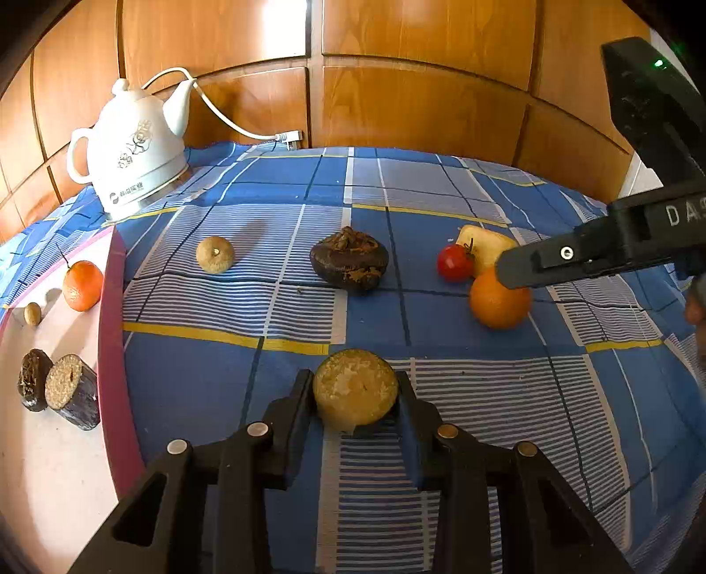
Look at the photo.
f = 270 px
[request] Say the depth of the round tan-brown fruit at pixel (355, 389).
(a) 9.9 centimeters
(b) 5.3 centimeters
(c) 2.8 centimeters
(d) 18.5 centimeters
[reply] a
[request] Distance from camera: which is greater, the dark wrinkled fruit at pixel (349, 264) or point (469, 180)?
(a) point (469, 180)
(b) the dark wrinkled fruit at pixel (349, 264)
[reply] a
[request] Depth check: is the orange at pixel (498, 303) in front of the wooden wall panels at pixel (419, 79) from the camera's point of view?
(a) Yes
(b) No
[reply] a
[request] What's the z-distance of the small tan fruit at pixel (215, 254) from the camera?
(a) 15.7 centimeters
(b) 10.2 centimeters
[reply] a
